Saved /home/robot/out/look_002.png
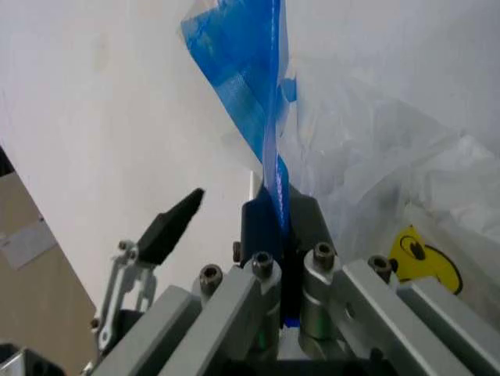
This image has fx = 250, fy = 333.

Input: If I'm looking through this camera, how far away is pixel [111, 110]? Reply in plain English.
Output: Around 19.6 in.
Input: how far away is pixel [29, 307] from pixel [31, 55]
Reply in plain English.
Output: ~67.1 in
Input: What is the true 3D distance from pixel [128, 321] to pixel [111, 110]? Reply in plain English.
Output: About 16.1 in, straight-line.
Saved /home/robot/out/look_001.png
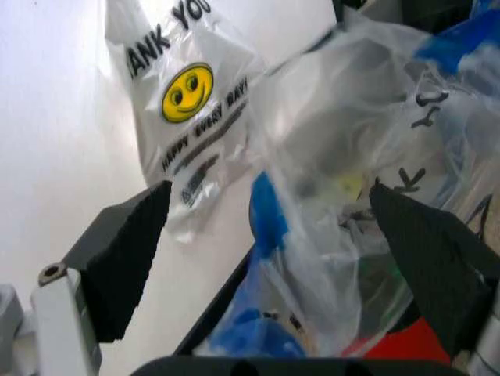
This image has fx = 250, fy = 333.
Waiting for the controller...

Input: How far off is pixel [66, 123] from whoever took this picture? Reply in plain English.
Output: Maybe 15.3 in.
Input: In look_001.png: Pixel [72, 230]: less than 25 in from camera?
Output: yes
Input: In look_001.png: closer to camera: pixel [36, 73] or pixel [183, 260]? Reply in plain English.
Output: The closer one is pixel [36, 73].
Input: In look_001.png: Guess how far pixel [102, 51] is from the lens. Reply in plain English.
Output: About 16.0 in from the camera.
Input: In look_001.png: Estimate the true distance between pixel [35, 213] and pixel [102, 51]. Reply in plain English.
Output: Approximately 8.4 in.
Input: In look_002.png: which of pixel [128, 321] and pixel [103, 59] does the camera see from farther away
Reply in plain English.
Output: That's pixel [103, 59].
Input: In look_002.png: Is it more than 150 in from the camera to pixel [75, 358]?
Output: no
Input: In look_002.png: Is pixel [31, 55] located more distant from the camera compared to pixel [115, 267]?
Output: yes
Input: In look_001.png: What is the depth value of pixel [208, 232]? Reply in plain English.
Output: About 21.6 in.
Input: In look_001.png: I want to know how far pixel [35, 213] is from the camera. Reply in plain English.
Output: About 14.9 in from the camera.
